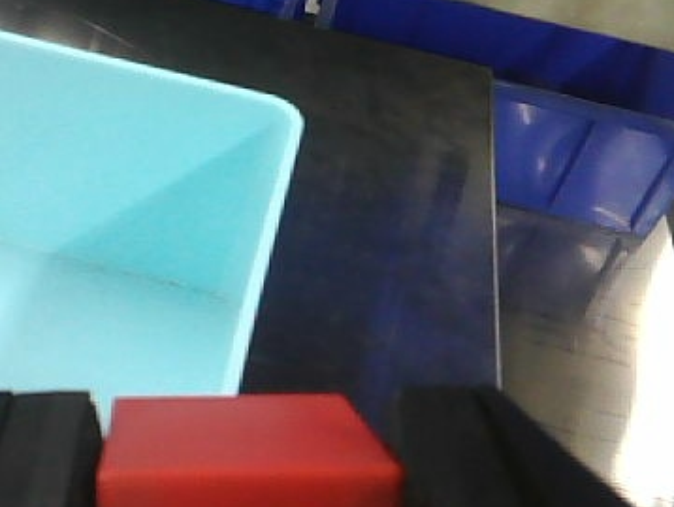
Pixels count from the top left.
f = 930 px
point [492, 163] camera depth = 50.7 centimeters
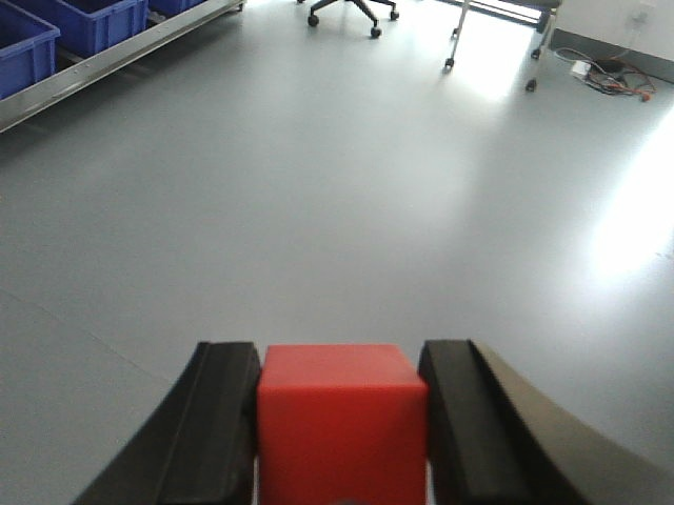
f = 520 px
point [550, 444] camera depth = 8.1 centimeters
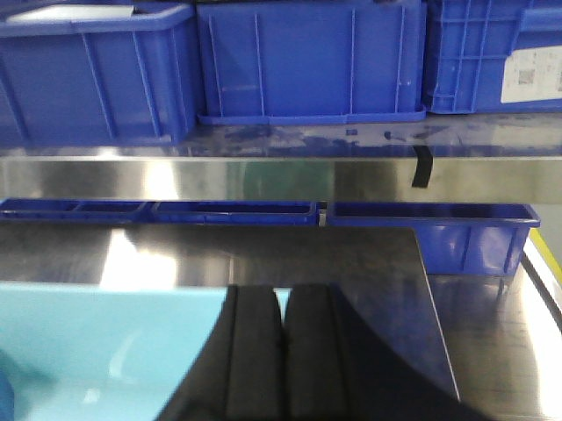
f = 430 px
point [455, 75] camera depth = 63.8 centimeters
